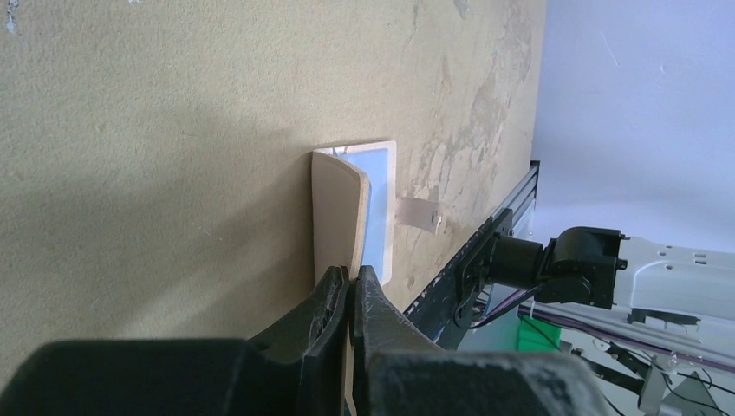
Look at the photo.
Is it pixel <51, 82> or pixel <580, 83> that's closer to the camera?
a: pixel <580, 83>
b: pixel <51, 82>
b
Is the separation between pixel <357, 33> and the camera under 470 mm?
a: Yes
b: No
a
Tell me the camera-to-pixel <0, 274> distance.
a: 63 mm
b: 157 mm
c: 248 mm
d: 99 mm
d
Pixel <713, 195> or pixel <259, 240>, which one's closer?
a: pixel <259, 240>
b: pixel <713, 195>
a
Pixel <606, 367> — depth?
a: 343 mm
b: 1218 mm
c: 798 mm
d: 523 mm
b
